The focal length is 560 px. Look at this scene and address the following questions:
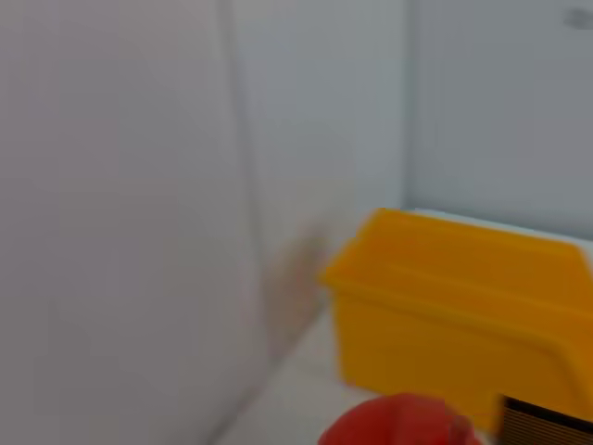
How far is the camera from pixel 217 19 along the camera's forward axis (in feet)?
1.37

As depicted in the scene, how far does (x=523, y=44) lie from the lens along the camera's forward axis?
2.218 feet

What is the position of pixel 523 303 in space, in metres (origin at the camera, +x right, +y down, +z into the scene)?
(0.208, 0.070, 0.508)

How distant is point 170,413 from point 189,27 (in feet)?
0.96

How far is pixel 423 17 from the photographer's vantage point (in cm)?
70.5

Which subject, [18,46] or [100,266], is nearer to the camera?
[18,46]

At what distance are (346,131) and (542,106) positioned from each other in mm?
246

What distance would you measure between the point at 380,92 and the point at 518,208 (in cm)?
24.5

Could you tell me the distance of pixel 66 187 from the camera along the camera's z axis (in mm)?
319

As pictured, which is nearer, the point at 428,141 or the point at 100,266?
the point at 100,266

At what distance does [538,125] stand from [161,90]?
519 mm

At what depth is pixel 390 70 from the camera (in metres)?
0.75

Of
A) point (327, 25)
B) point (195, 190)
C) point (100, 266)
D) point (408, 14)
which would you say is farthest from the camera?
point (408, 14)

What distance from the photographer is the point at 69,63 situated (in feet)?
1.00

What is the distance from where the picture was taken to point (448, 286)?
1.748 feet

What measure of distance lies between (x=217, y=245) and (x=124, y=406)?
143mm

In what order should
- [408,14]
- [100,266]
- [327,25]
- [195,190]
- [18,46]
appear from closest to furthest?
[18,46], [100,266], [195,190], [327,25], [408,14]

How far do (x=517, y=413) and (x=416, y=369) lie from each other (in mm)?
112

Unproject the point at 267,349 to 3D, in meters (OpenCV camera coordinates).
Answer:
(-0.022, 0.121, 0.547)

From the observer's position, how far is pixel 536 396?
0.40m

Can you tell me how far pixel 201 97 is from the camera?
0.42 metres

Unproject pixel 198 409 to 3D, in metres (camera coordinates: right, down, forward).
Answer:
(-0.078, 0.157, 0.484)
